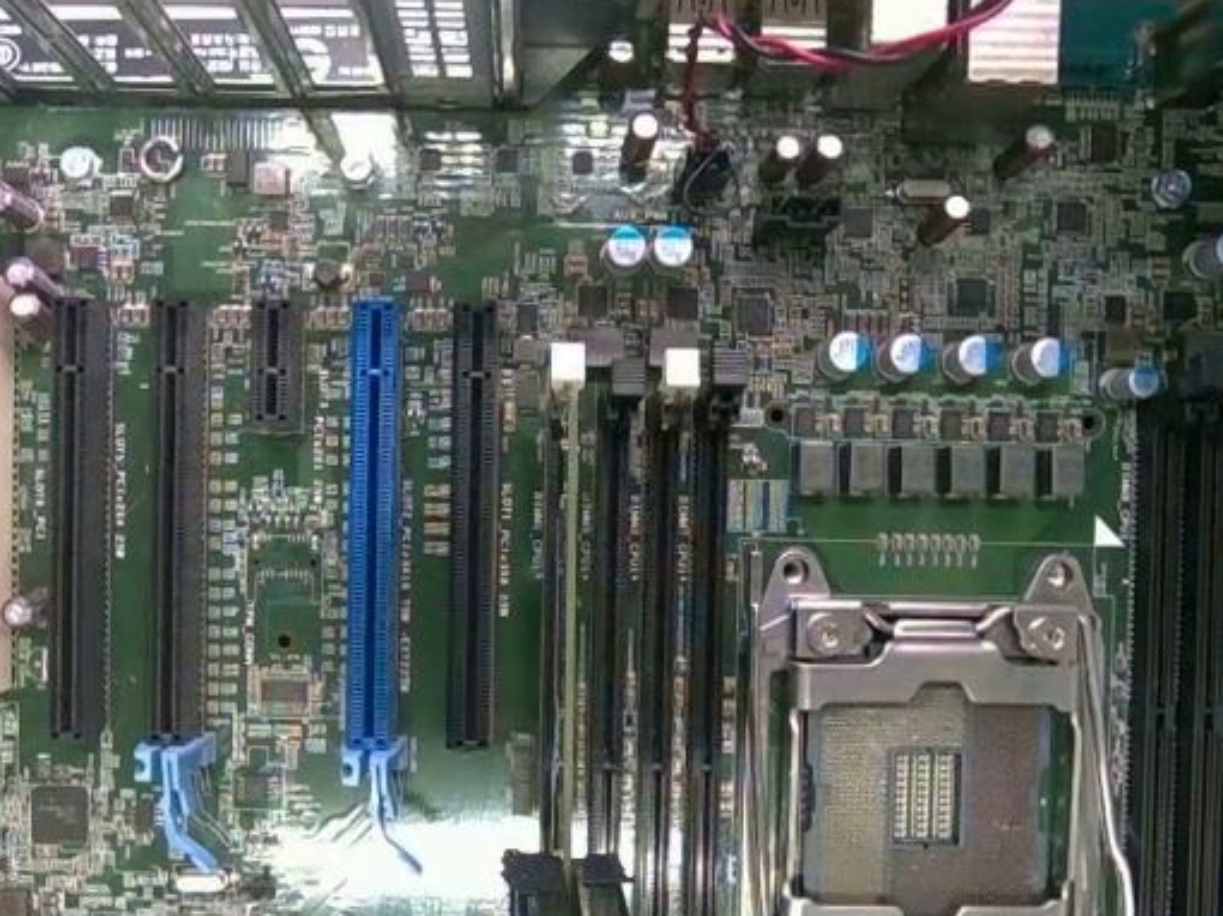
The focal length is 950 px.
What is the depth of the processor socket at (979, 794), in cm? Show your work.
Real span ~ 7.7 cm
Edges: (743, 789), (1114, 798)
Span in pixels = sqrt((1114 - 743)**2 + (798 - 789)**2) = 371 px
Distance from the camera = focal length * real span / span in pixels = 950 * 7.7 / 371 = 19.7 cm
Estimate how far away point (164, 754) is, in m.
0.19
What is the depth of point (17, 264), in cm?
18.6
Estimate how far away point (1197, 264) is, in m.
0.20
